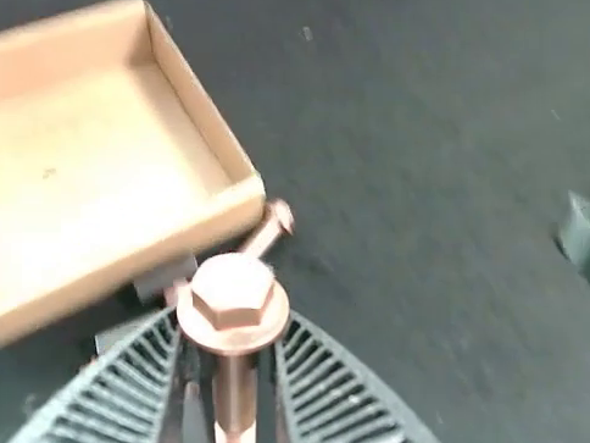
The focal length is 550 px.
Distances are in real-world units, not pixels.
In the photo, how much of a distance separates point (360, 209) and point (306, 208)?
1.34 inches

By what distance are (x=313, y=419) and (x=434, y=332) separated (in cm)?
24.3

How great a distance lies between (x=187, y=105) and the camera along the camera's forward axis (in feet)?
1.117

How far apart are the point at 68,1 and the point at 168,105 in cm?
13.0

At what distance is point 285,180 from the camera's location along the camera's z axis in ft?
1.156

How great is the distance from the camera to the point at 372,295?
321 mm

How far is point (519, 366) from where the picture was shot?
312 mm

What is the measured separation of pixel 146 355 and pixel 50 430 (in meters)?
0.026

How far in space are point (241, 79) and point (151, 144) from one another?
8.7 centimetres

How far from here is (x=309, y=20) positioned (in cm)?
41.9

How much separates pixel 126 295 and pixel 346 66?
22.6cm

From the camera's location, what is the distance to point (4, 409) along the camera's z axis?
0.886 feet

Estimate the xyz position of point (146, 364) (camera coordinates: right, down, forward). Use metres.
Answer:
(-0.027, 0.026, 0.100)

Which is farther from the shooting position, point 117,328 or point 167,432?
point 117,328

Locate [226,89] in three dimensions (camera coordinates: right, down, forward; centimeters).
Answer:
(-4.7, -9.1, 38.0)

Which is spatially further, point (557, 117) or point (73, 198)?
point (557, 117)

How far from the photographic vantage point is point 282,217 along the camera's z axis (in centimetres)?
31.9

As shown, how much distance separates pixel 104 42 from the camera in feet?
1.093

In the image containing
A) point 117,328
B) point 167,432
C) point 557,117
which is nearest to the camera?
point 167,432

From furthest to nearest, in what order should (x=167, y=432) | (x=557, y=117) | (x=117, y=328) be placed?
(x=557, y=117) → (x=117, y=328) → (x=167, y=432)

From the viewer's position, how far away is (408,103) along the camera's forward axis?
1.300 feet

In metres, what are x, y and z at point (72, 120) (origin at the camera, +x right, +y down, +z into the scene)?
(-0.137, -0.062, 0.337)
